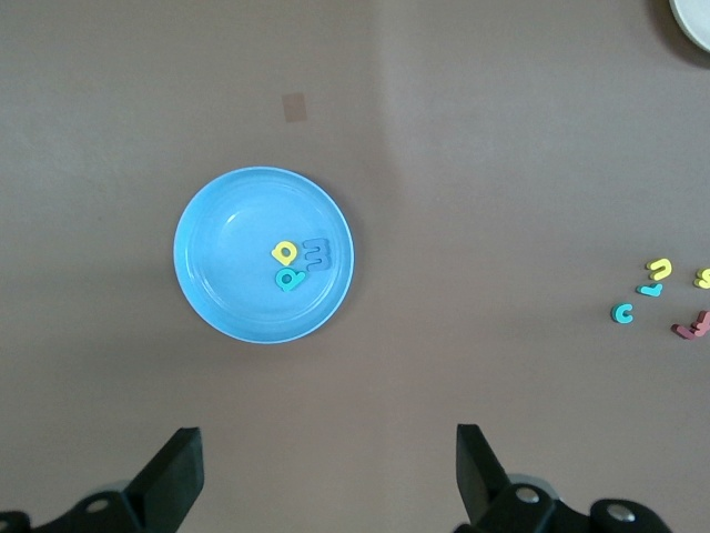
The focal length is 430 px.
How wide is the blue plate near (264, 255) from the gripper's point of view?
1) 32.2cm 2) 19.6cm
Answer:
2
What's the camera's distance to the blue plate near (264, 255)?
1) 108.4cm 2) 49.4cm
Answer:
2
